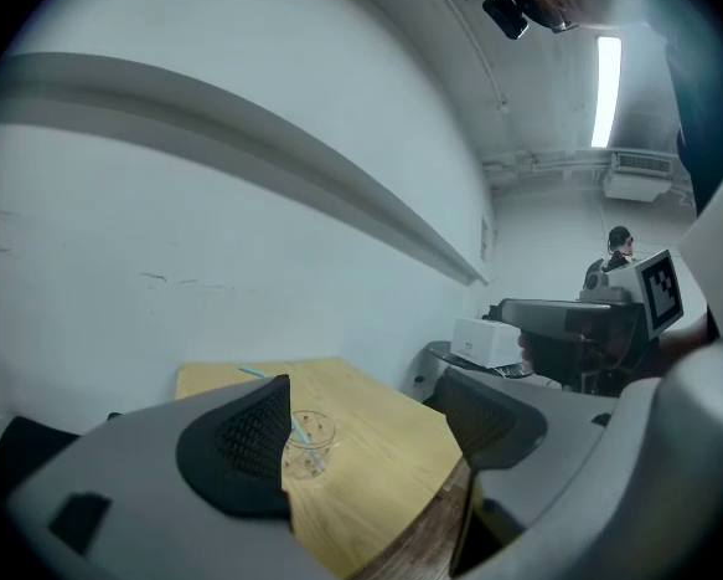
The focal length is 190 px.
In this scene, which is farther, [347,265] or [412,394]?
[412,394]

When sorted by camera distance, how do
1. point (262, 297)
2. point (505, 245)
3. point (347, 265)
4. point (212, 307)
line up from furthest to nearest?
point (505, 245) → point (347, 265) → point (262, 297) → point (212, 307)

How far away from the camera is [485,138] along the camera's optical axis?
1670 mm

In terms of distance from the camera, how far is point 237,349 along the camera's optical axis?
1.816 ft

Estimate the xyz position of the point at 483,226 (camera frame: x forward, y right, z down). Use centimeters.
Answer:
(204.9, 154.0, -80.2)

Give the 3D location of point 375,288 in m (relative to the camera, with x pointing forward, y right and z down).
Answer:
(0.981, 0.072, -0.007)

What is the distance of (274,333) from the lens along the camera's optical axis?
64.1cm

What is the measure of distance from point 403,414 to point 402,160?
1043mm

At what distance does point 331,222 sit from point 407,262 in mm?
595

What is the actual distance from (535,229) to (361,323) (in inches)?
124.61

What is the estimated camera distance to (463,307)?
2051 millimetres

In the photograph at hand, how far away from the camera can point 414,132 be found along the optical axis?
34.36 inches

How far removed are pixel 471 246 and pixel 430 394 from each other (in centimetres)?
154.9

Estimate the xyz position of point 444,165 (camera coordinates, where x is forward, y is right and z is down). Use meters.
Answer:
(1.163, 0.614, -0.922)

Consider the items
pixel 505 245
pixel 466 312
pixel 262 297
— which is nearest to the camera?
pixel 262 297

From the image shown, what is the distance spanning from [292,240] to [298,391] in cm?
51.1

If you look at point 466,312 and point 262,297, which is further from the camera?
point 466,312

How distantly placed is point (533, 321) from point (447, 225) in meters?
1.275

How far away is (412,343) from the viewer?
1.296m

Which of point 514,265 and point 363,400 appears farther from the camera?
point 514,265

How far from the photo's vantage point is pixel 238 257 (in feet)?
1.772

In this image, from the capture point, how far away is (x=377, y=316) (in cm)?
101.0

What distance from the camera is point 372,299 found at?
3.198 feet
